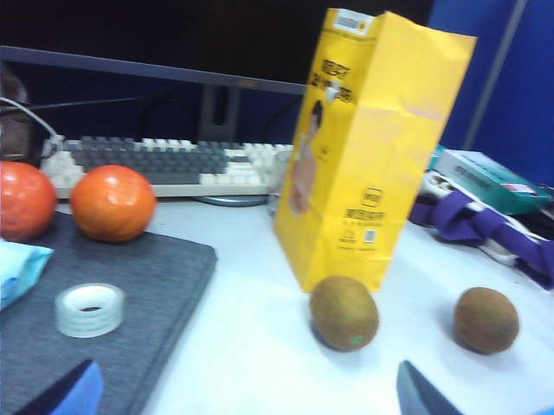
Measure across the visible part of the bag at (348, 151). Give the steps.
Real size ~ 15.4 cm
Edges: (295, 136), (422, 174)
Size in pixels = sqrt((422 - 295)**2 + (174 - 136)**2) = 133 px
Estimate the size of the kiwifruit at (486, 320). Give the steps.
Real size ~ 6.3 cm
Edges: (476, 352), (496, 290)
Size in pixels = sqrt((496 - 476)**2 + (352 - 290)**2) = 65 px
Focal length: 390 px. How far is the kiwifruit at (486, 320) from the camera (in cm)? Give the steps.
Depth = focal length * real size / size in pixels = 390 * 6.3 / 65 = 37.8 cm
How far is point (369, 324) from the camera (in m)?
0.34
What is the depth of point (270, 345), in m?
0.35
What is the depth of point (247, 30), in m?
0.53
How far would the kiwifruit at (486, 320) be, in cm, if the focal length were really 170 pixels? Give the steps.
Depth = focal length * real size / size in pixels = 170 * 6.3 / 65 = 16.5 cm
